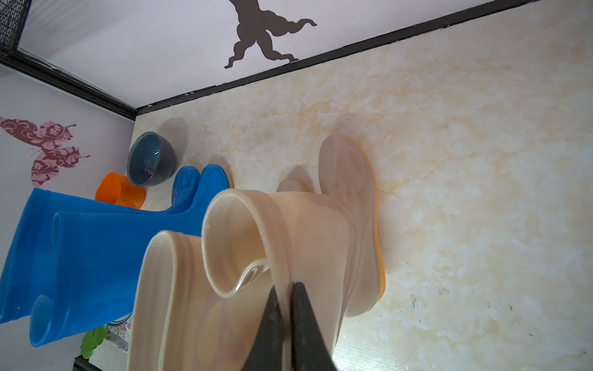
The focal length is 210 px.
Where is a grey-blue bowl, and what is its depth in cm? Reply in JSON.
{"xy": [151, 157], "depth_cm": 60.4}
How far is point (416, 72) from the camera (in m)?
0.37
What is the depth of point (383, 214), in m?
0.35
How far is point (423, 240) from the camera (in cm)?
32.2
